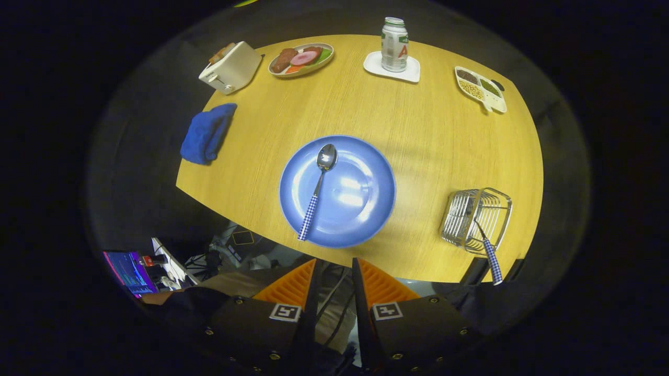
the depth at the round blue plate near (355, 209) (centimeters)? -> 29
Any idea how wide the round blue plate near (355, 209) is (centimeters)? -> 20
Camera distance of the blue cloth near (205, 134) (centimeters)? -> 33
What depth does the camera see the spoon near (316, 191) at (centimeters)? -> 30
